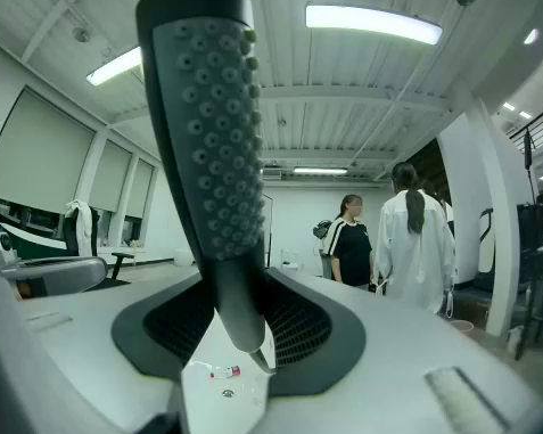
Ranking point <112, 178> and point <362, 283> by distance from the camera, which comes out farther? Point <112, 178>
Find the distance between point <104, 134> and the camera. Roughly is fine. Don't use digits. Seven feet
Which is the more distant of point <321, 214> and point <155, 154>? Point <321, 214>
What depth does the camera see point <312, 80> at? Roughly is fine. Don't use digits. Five feet
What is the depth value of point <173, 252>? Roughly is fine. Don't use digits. Sixteen feet
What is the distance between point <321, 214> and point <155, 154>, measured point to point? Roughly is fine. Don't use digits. Fifteen feet
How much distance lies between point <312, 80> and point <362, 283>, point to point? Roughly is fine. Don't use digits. Seven feet
